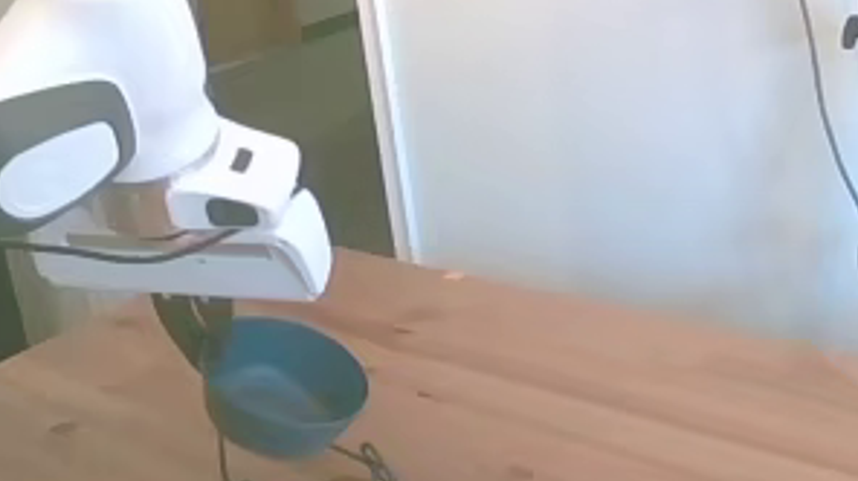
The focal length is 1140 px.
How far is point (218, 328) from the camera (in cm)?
79.3
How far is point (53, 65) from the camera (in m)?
0.600
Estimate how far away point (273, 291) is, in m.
0.750
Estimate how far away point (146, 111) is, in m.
0.644
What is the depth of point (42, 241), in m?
0.754
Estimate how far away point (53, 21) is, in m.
0.601
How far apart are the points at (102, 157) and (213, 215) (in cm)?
9.4
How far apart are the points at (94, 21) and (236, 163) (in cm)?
14.1
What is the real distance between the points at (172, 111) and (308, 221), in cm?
12.1
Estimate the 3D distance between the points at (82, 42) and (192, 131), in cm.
9.7
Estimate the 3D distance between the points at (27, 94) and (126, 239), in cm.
18.0
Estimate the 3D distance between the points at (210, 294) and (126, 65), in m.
0.211
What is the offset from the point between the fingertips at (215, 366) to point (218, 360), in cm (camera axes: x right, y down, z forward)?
0.6, -0.9, -2.2
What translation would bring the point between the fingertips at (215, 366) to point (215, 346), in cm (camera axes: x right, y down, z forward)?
0.6, -2.1, -3.2
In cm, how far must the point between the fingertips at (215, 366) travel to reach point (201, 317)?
6.6
